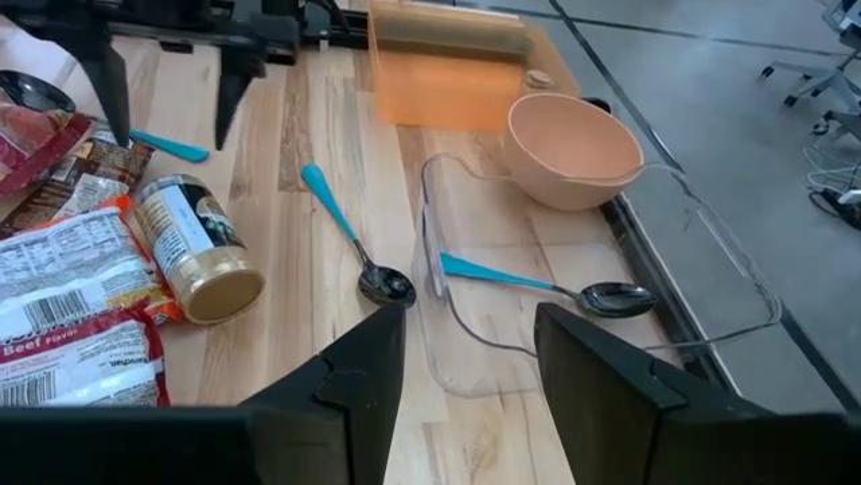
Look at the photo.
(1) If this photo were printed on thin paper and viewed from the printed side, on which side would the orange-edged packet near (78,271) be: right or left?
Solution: left
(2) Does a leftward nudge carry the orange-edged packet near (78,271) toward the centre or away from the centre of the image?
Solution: away from the centre
